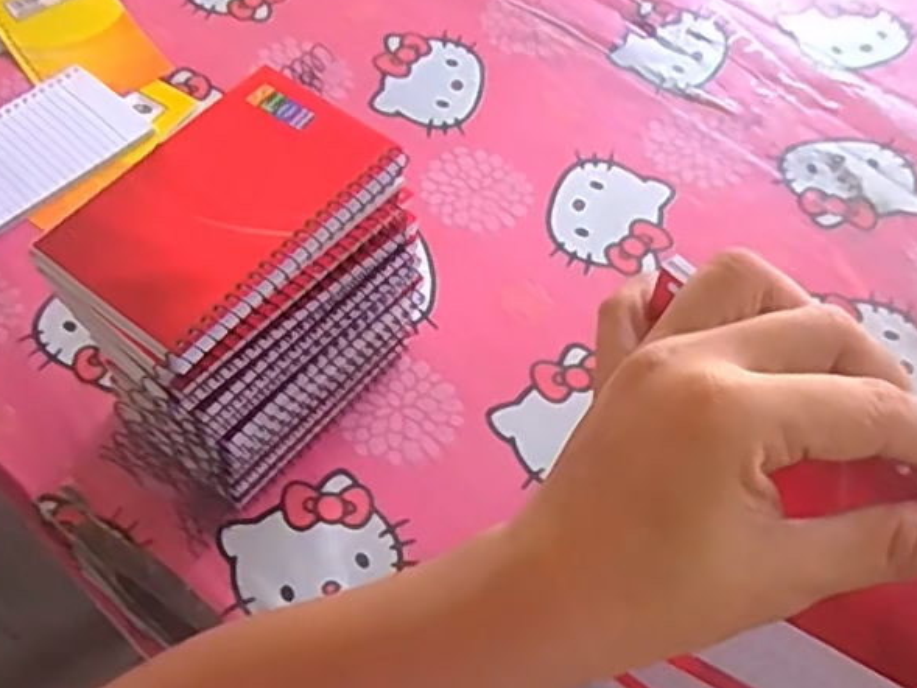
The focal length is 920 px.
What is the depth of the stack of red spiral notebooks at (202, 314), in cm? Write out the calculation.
Endpoints: (113, 389), (405, 156)
True span ~ 17.0 cm
Span in the image = sqrt((405 - 113)**2 + (389 - 156)**2) = 374 px
Depth = focal length * true span / span in the image = 920 * 17.0 / 374 = 41.8 cm
